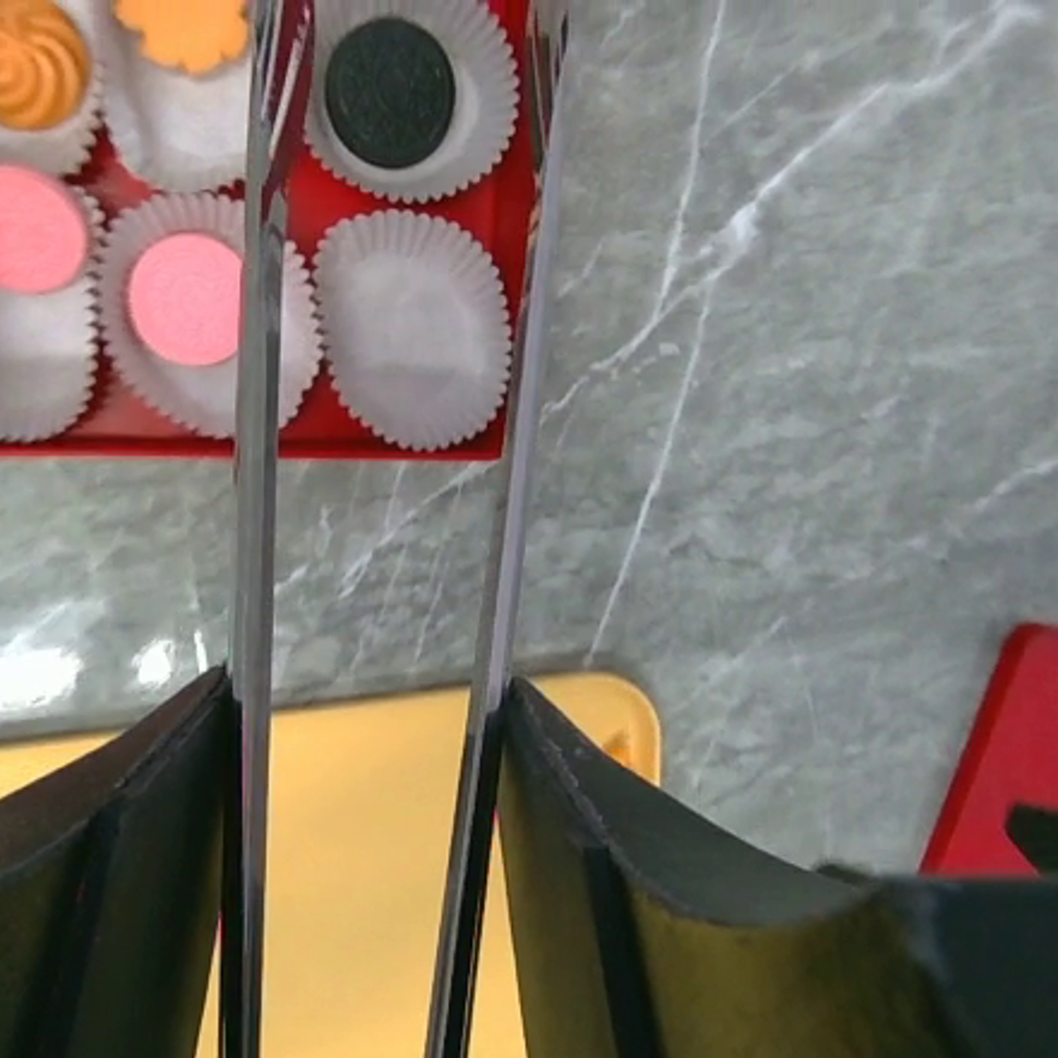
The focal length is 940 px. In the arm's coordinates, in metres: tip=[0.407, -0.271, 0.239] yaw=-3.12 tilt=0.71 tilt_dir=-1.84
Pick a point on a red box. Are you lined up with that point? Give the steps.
Red box: at (493, 209)
Spot straight below the gripper: (260, 510)
Offset right in the image ≈ 0.083 m
Offset up in the image ≈ 0.110 m
Image right, in the arm's axes = (cos(yaw), sin(yaw)) = (cos(-3.12), sin(-3.12)) = (-1.000, -0.022)
Image up, in the arm's axes = (-sin(yaw), cos(yaw)) = (0.022, -1.000)
Move = offset right * image right + offset up * image up = 0.083 * (-1.000, -0.022) + 0.110 * (0.022, -1.000) = (-0.081, -0.112) m
Target = tip + move = (0.407, -0.271) + (-0.081, -0.112) = (0.326, -0.383) m
Length of the move = sqrt((-0.081)^2 + (-0.112)^2) = 0.138 m
Lined up (within 0.02 m)? 0.138 >= 0.02, so no
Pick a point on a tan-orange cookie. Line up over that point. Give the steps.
Tan-orange cookie: at (22, 58)
Spot straight below the gripper: (260, 510)
Offset right in the image ≈ -0.074 m
Offset up in the image ≈ 0.149 m
Image right, in the arm's axes = (cos(yaw), sin(yaw)) = (cos(-3.12), sin(-3.12)) = (-1.000, -0.022)
Image up, in the arm's axes = (-sin(yaw), cos(yaw)) = (0.022, -1.000)
Move = offset right * image right + offset up * image up = -0.074 * (-1.000, -0.022) + 0.149 * (0.022, -1.000) = (0.077, -0.147) m
Target = tip + move = (0.407, -0.271) + (0.077, -0.147) = (0.484, -0.418) m
Length of the move = sqrt(0.077^2 + (-0.147)^2) = 0.166 m
Lined up before moving (within 0.02 m)? 0.166 >= 0.02, so no
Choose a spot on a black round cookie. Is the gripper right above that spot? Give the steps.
Black round cookie: at (392, 94)
Spot straight below the gripper: (260, 510)
Offset right in the image ≈ 0.045 m
Offset up in the image ≈ 0.144 m
Image right, in the arm's axes = (cos(yaw), sin(yaw)) = (cos(-3.12), sin(-3.12)) = (-1.000, -0.022)
Image up, in the arm's axes = (-sin(yaw), cos(yaw)) = (0.022, -1.000)
Move = offset right * image right + offset up * image up = 0.045 * (-1.000, -0.022) + 0.144 * (0.022, -1.000) = (-0.042, -0.145) m
Target = tip + move = (0.407, -0.271) + (-0.042, -0.145) = (0.365, -0.416) m
Length of the move = sqrt((-0.042)^2 + (-0.145)^2) = 0.151 m
Lined up (within 0.02 m)? 0.151 >= 0.02, so no
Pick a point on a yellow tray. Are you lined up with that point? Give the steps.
Yellow tray: at (365, 768)
Spot straight below the gripper: (260, 510)
Offset right in the image ≈ 0.042 m
Offset up in the image ≈ -0.110 m
Image right, in the arm's axes = (cos(yaw), sin(yaw)) = (cos(-3.12), sin(-3.12)) = (-1.000, -0.022)
Image up, in the arm's axes = (-sin(yaw), cos(yaw)) = (0.022, -1.000)
Move = offset right * image right + offset up * image up = 0.042 * (-1.000, -0.022) + (-0.110) * (0.022, -1.000) = (-0.044, 0.109) m
Target = tip + move = (0.407, -0.271) + (-0.044, 0.109) = (0.363, -0.162) m
Length of the move = sqrt((-0.044)^2 + 0.109^2) = 0.118 m
Lined up (within 0.02 m)? 0.118 >= 0.02, so no
